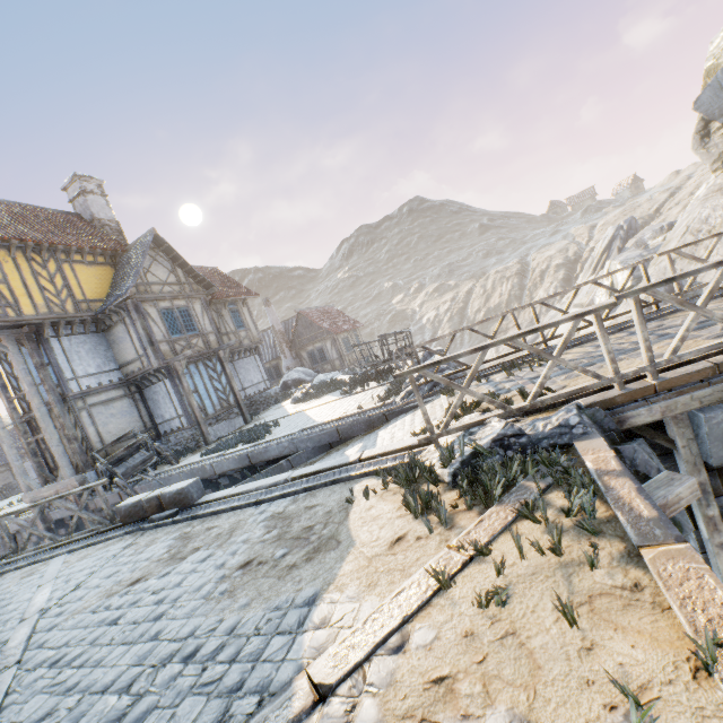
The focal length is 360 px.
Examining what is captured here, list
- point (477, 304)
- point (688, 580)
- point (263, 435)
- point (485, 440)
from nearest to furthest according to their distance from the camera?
point (688, 580), point (485, 440), point (263, 435), point (477, 304)

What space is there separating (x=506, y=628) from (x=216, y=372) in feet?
58.6

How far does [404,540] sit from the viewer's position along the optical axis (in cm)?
362

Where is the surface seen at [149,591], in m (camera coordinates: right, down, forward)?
(-2.71, 2.94, 4.63)

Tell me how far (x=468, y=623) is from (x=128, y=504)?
7810 mm

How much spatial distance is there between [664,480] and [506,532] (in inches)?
67.7

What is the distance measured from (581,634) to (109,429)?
17.5 metres

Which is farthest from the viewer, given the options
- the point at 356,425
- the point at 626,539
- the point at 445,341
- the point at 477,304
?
the point at 477,304

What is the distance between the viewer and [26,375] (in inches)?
519

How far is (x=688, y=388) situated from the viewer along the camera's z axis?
14.9 ft

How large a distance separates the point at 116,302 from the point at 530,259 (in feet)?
214

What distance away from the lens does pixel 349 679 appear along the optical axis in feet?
7.75

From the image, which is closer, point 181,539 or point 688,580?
point 688,580

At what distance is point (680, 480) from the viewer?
11.2 ft

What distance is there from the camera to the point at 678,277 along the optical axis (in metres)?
4.45

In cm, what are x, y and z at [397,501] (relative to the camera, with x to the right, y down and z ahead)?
(44, 173, 448)

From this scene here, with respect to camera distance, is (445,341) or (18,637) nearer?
(18,637)

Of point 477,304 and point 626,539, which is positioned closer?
point 626,539

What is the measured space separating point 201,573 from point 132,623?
2.60ft

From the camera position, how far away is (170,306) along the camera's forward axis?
1669 centimetres

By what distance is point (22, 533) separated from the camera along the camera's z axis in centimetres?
1566

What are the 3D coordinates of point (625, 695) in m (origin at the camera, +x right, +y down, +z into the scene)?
(1.19, 1.51, 1.63)

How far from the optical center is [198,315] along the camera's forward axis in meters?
18.0
